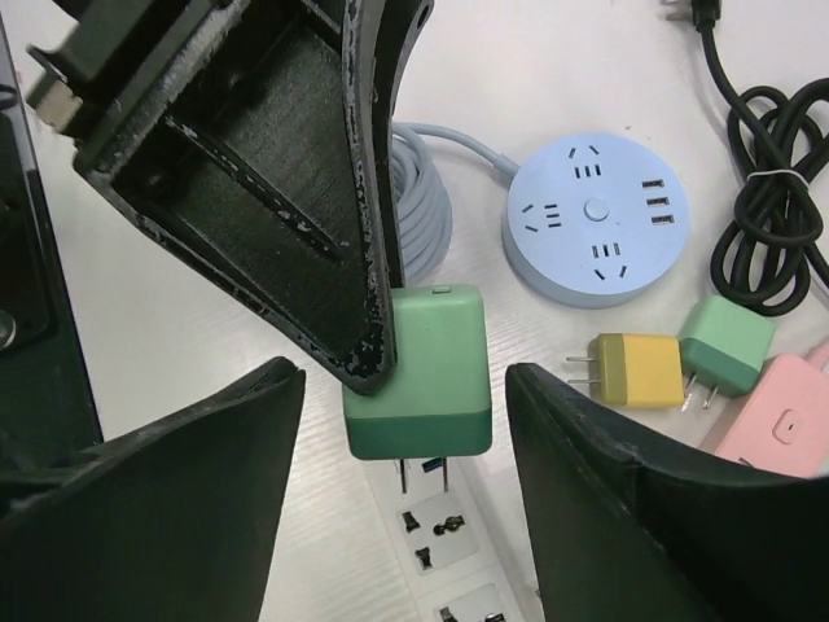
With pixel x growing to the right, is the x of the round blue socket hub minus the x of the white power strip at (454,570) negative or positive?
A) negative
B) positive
B
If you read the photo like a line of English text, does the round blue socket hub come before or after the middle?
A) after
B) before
A
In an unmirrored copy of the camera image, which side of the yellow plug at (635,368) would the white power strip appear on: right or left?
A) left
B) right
A
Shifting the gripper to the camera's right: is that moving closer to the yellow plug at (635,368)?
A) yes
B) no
A
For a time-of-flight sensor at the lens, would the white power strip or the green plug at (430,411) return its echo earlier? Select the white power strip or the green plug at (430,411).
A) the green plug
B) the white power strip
A
